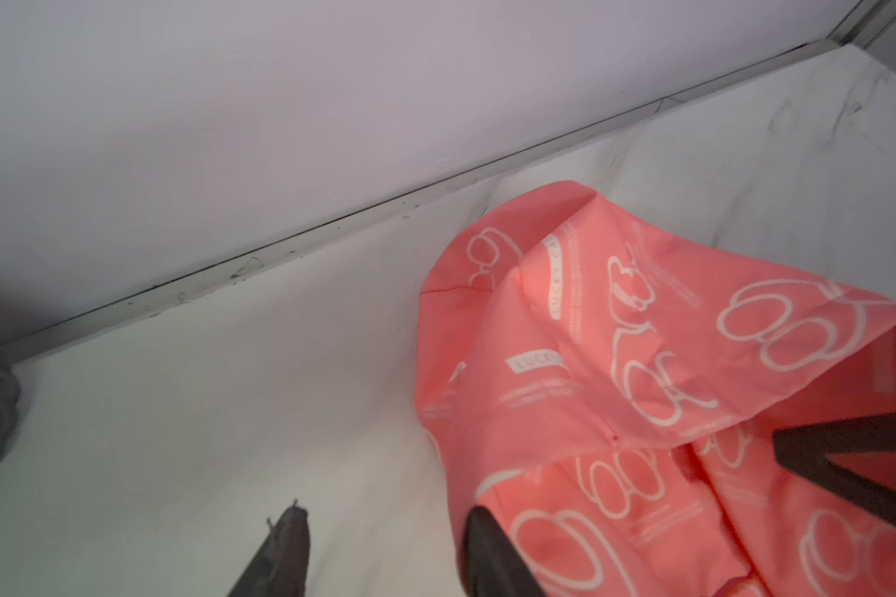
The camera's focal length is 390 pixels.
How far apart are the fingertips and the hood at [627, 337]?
about 138 mm

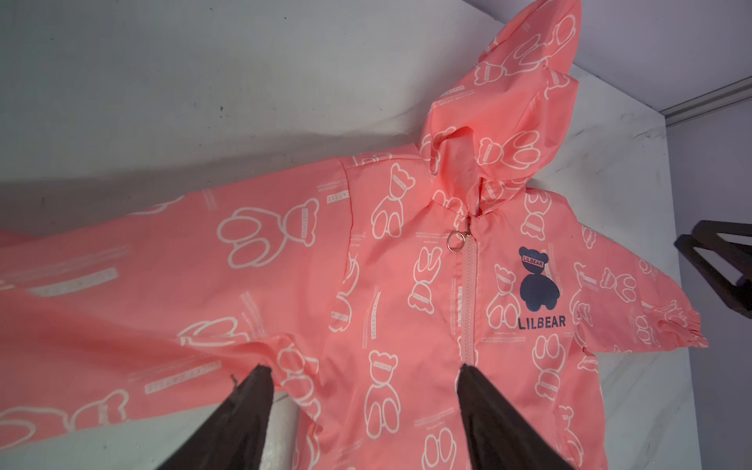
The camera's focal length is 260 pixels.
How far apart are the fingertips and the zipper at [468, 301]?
about 227 mm

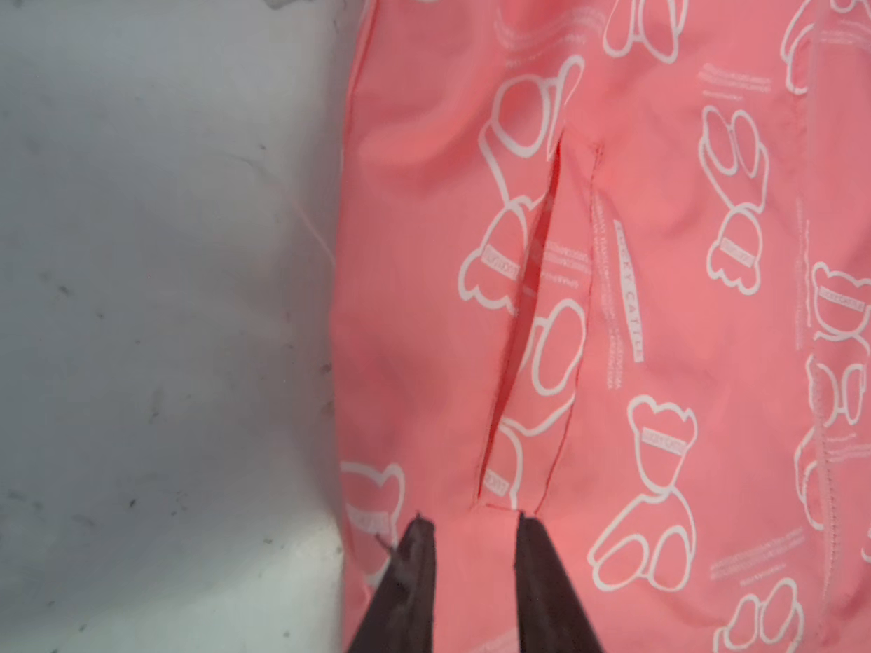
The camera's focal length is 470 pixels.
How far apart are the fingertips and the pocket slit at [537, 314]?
about 56 mm

